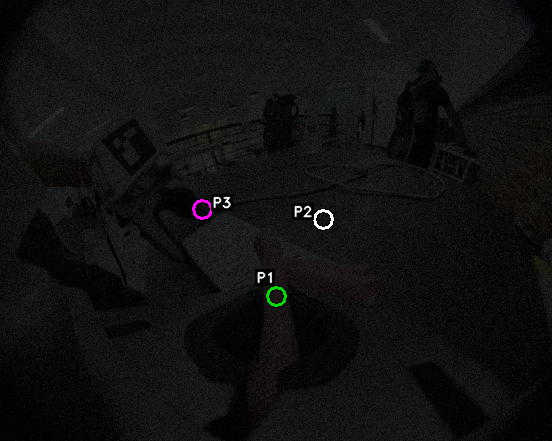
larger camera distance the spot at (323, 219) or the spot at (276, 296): the spot at (323, 219)
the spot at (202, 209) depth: 0.213 meters
